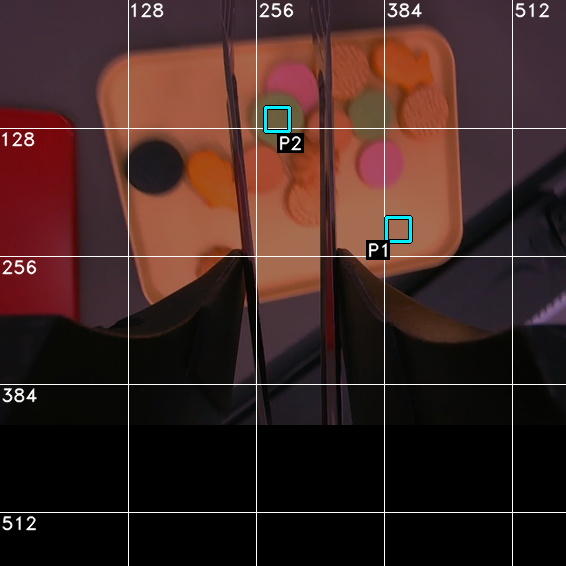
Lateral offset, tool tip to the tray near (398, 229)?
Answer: Roughly 0.108 m to the right.
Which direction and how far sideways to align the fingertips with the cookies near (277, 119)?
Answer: 0.011 m to the left, approximately.
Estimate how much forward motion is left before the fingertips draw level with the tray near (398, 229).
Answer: Estimated 0.128 m.
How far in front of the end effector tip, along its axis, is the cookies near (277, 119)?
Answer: Approximately 0.165 m.
